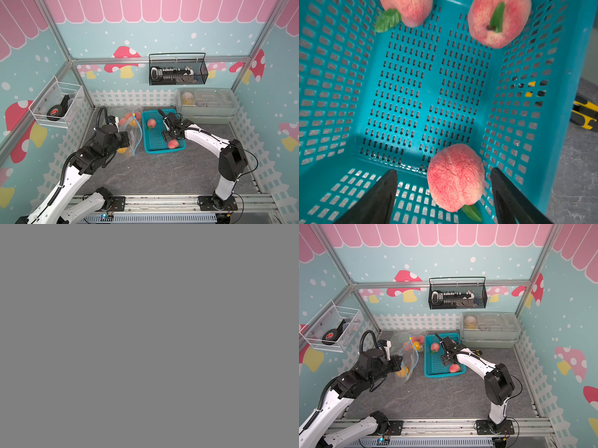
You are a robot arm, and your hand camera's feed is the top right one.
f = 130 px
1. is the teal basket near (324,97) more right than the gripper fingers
No.
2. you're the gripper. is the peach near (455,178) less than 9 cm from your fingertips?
Yes.
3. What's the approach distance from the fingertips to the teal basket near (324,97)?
2.9 in.
